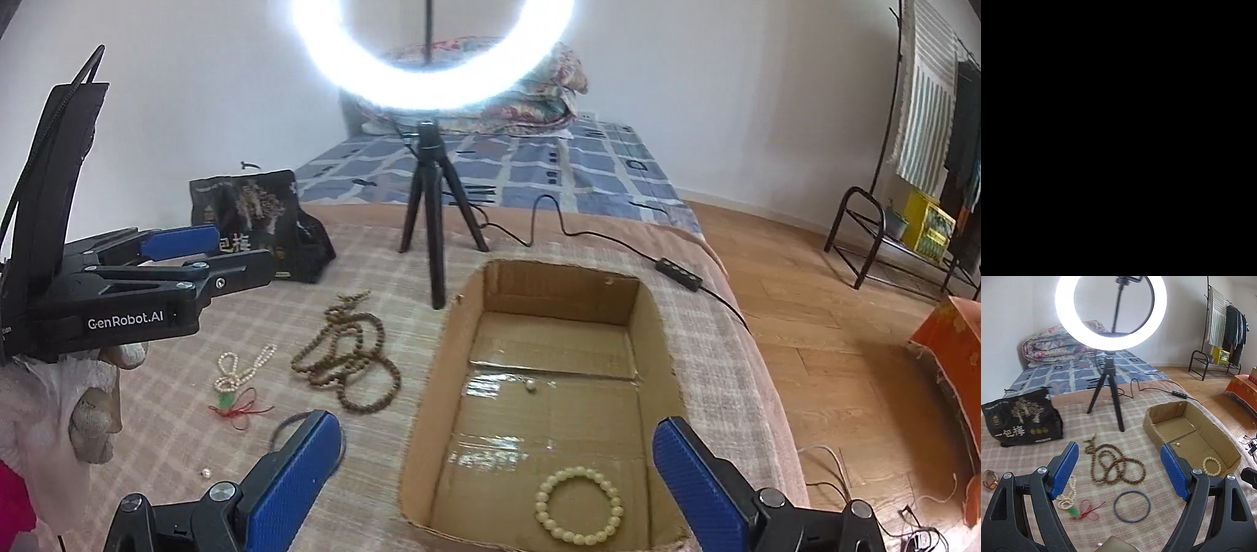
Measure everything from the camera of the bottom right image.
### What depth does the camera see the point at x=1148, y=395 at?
about 51.5 cm

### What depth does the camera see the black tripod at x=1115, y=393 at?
about 34.0 cm

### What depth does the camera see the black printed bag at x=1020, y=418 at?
about 26.5 cm

